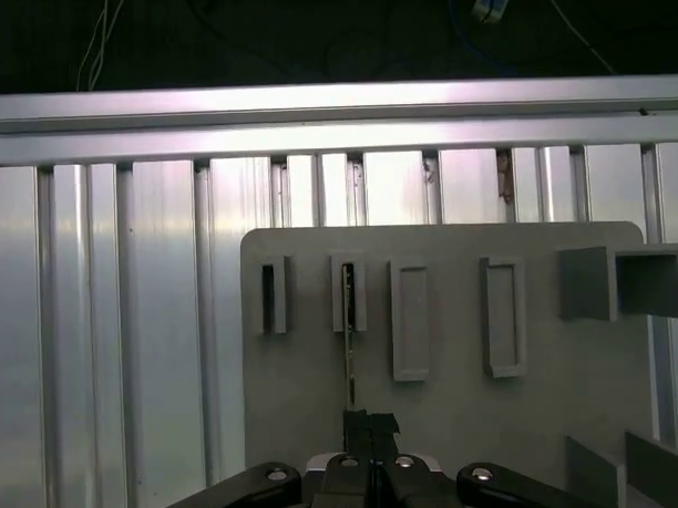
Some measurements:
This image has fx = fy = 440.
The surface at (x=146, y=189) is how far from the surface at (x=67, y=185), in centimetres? About 4 centimetres
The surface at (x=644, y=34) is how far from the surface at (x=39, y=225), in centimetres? About 140 centimetres
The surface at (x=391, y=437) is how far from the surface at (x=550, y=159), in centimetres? About 17 centimetres
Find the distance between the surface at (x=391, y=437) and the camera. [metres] About 0.14 metres
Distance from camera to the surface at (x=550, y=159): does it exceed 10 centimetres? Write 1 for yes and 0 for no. 1
